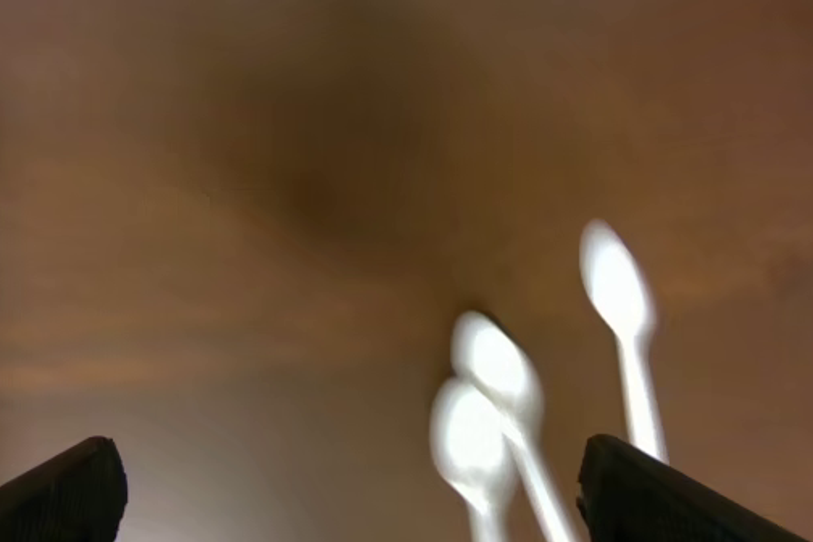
Operator: how much further does the gripper need to advance to be level with the handle near (639, 392)
[A] 11.9 centimeters
[B] 7.6 centimeters
[C] 18.7 centimeters
Robot: [C]
Operator: Tell me how much farther the gripper must advance to line up with the spoon near (613, 281).
[A] 22.0 centimeters
[B] 32.5 centimeters
Robot: [A]
Operator: Lateral offset direction of the handle near (639, 392) relative to the TCP: left or right?
[A] left
[B] right
Robot: [B]
Operator: am i left of the spoon near (613, 281)
[A] Yes
[B] No
Robot: [A]
